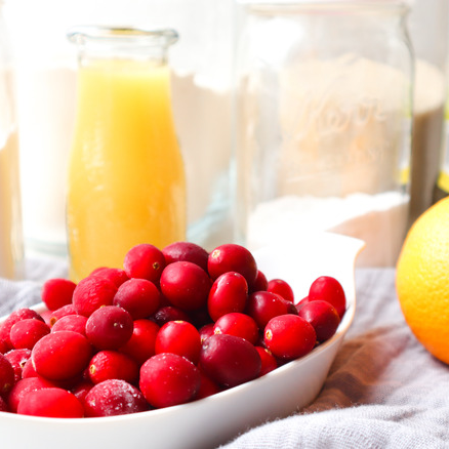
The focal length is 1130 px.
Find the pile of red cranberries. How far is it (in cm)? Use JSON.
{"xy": [141, 337], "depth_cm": 43.7}
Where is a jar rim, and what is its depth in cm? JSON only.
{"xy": [121, 35], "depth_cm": 54.7}
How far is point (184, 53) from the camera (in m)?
0.66
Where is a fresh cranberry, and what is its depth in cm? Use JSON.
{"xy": [50, 404], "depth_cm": 40.0}
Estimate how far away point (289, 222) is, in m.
0.64
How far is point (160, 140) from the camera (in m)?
0.58
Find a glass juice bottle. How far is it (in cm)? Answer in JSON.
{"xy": [122, 150], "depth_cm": 57.1}
